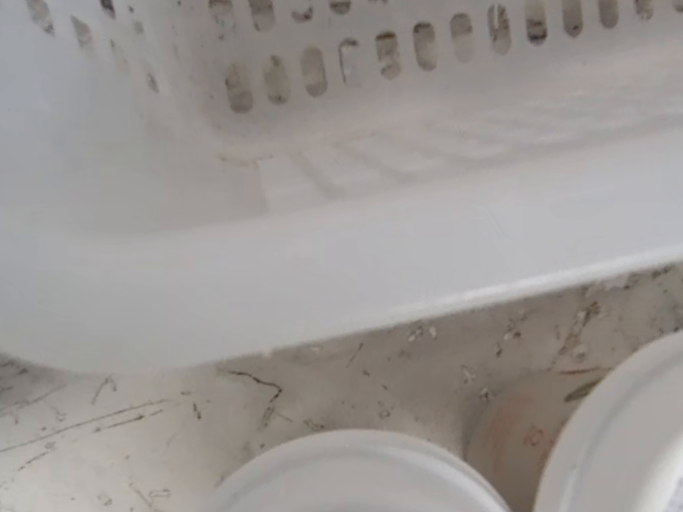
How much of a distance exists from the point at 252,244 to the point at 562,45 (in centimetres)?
13.4

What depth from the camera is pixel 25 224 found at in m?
0.079

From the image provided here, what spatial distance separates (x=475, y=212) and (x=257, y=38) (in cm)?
11.3

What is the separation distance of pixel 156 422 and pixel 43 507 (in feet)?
0.122

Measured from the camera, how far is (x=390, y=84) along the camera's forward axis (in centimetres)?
17.8

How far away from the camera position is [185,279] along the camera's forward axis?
0.076 meters

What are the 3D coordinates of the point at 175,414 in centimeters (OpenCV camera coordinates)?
(-4.4, 4.0, 17.5)

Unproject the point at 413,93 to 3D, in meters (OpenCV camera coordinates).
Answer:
(0.018, -0.035, 0.178)

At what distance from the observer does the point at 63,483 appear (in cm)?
17.1

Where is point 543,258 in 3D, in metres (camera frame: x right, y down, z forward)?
(0.023, 0.001, 0.080)

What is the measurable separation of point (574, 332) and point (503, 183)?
4.68 inches

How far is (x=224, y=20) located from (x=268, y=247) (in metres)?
0.114

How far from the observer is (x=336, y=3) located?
0.182 meters

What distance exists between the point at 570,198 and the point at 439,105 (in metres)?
0.101

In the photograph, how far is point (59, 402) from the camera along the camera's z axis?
0.172m

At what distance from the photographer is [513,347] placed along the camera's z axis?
0.608ft

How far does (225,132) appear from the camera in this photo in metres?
0.174

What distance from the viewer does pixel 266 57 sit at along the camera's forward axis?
17.7 centimetres
